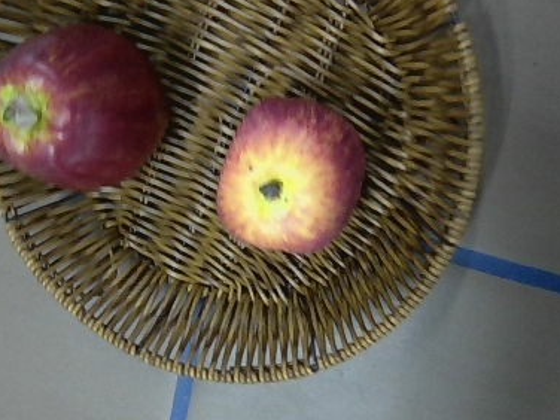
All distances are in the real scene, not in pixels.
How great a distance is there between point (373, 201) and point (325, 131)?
7.2 cm

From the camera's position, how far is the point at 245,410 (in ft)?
1.34

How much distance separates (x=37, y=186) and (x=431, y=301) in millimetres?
219

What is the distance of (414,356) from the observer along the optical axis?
0.38m

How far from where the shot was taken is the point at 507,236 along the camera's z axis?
0.35 meters

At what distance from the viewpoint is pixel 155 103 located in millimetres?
331

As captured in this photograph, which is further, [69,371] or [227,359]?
[69,371]

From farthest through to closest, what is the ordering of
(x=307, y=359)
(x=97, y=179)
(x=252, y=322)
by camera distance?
(x=252, y=322), (x=307, y=359), (x=97, y=179)

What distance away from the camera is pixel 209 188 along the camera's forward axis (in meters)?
0.38

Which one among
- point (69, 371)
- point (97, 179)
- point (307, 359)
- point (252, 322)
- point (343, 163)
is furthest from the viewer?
point (69, 371)

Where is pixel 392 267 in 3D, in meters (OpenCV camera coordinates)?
(0.056, 0.029, 0.343)

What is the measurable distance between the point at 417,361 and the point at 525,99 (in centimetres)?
15.0

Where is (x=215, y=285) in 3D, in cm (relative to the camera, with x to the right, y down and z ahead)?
(-3.6, 4.2, 38.5)

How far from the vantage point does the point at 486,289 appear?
0.36m

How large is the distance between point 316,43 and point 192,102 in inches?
2.82

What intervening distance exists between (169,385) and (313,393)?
0.291 feet

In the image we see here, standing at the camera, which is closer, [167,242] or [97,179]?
[97,179]

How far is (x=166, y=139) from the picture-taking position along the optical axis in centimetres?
37.5

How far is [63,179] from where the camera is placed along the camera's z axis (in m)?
0.32

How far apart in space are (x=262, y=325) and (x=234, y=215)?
0.298ft

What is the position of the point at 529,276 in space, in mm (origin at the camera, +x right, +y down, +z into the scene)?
(129, 34, 350)

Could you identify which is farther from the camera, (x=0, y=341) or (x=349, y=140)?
(x=0, y=341)

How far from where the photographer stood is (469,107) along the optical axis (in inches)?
11.79
